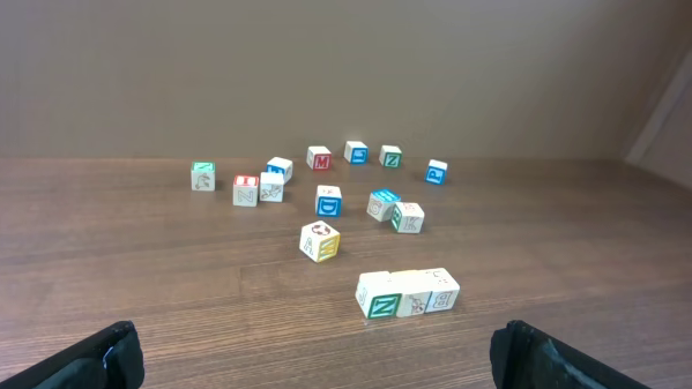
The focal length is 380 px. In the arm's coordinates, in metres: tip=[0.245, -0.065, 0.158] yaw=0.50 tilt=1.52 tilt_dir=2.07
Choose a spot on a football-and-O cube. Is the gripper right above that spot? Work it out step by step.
Football-and-O cube: pixel (246, 184)
Where the gripper would land: below the image
Offset right in the image: about -0.080 m
Offset up in the image: about 0.363 m
Image right, in the arm's axes = (cos(yaw), sin(yaw)) = (cos(0.50), sin(0.50)) = (0.878, 0.479)
Image up, in the arm's axes = (-sin(yaw), cos(yaw)) = (-0.479, 0.878)
Move = offset right * image right + offset up * image up = -0.080 * (0.878, 0.479) + 0.363 * (-0.479, 0.878) = (-0.244, 0.280) m
Goal = tip + move = (0.245, -0.065) + (-0.244, 0.280) = (0.001, 0.215) m
Length of the move = sqrt((-0.244)^2 + 0.280^2) = 0.371 m
Lined up (within 0.02 m)? 0.371 >= 0.02, so no
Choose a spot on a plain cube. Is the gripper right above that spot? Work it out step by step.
Plain cube: pixel (272, 179)
Where the gripper would land: below the image
Offset right in the image: about -0.050 m
Offset up in the image: about 0.380 m
Image right, in the arm's axes = (cos(yaw), sin(yaw)) = (cos(0.50), sin(0.50)) = (0.878, 0.479)
Image up, in the arm's axes = (-sin(yaw), cos(yaw)) = (-0.479, 0.878)
Move = offset right * image right + offset up * image up = -0.050 * (0.878, 0.479) + 0.380 * (-0.479, 0.878) = (-0.226, 0.310) m
Goal = tip + move = (0.245, -0.065) + (-0.226, 0.310) = (0.019, 0.245) m
Length of the move = sqrt((-0.226)^2 + 0.310^2) = 0.384 m
Lined up (within 0.02 m)? 0.384 >= 0.02, so no
